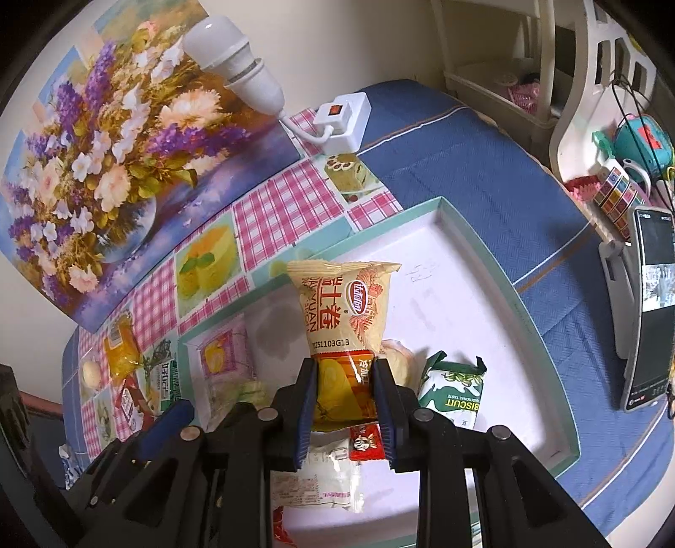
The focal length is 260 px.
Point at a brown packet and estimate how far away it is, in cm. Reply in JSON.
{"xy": [343, 299], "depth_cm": 12.1}
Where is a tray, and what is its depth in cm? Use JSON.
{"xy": [453, 301], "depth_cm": 18.7}
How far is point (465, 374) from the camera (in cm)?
14.5
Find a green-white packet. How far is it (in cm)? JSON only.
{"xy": [451, 389], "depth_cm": 14.3}
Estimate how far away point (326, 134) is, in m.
0.248
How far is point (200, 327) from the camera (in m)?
0.228
